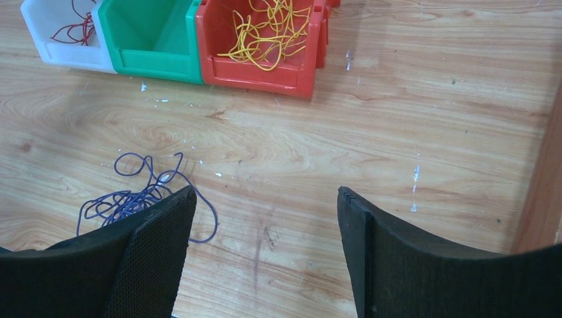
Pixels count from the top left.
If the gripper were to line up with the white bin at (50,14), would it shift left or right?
The white bin at (50,14)? left.

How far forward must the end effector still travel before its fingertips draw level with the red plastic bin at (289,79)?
Something like 15.2 cm.

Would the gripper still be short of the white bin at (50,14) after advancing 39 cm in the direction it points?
no

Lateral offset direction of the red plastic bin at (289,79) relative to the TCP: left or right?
Right, I think.

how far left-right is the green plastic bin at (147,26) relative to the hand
Probably 16.3 cm left.

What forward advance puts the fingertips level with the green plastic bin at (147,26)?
28.0 cm in the pointing direction.

